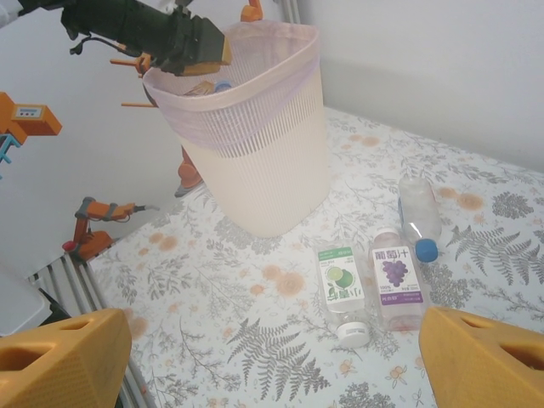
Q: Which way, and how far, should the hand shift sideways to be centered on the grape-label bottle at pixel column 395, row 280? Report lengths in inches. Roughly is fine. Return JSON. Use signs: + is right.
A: {"right_in": 7}
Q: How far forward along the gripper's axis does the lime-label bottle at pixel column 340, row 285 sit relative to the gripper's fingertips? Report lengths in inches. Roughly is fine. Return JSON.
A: {"value_in": 12}
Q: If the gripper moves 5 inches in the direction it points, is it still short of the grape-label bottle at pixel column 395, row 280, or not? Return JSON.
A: {"value": true}
